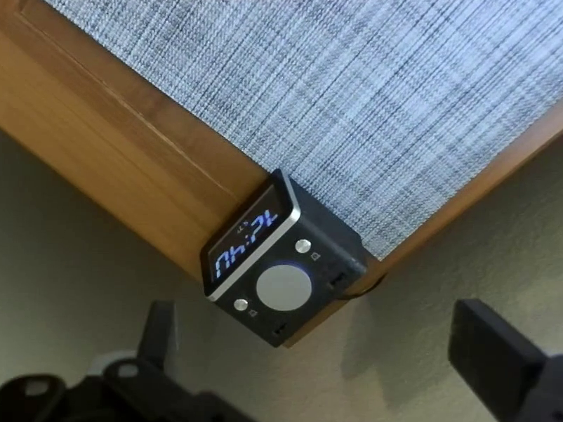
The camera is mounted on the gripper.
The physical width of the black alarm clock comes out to 4 inches.
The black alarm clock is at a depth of 14 inches.
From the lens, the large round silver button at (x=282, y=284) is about 14 inches away.
